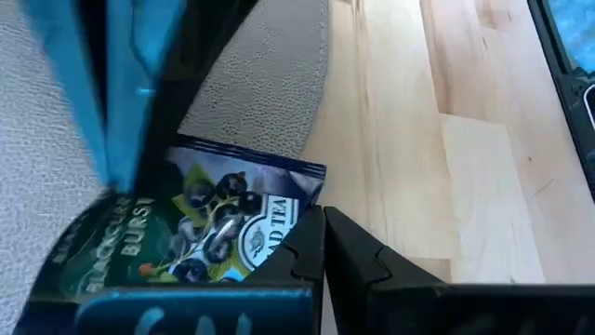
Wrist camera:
1. I'd like the distance from the camera to the point at (136, 104). Give it in cm. Return JSON.
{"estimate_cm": 7.3}
2. How far do you reckon the point at (258, 70) is from the point at (369, 82) (cm)? Return JSON.
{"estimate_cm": 5.1}
3. Say which is nearer to the lens: the point at (258, 70) or the point at (347, 243). Return JSON.
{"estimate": "point at (347, 243)"}
4. Depth of the point at (148, 226) from the viewer (cm)? Return JSON.
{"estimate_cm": 8.6}
5. How far into the scene is the point at (369, 82), counting from the camera (cm)? Return JSON.
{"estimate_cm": 13.8}
6. I'm wondering how far the point at (148, 226) is from the point at (136, 104). Give it in cm. Return JSON.
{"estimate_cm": 3.4}
